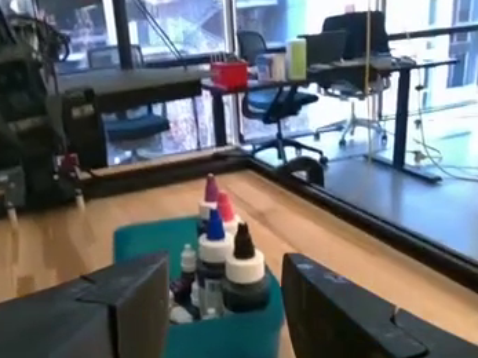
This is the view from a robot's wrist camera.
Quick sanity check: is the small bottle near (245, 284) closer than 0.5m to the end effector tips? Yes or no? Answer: Yes
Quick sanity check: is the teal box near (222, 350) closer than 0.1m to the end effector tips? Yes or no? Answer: No
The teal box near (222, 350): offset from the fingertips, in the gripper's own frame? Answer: 0.013m right / 0.155m down / 0.158m forward
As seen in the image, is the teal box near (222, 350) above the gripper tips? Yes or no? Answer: No
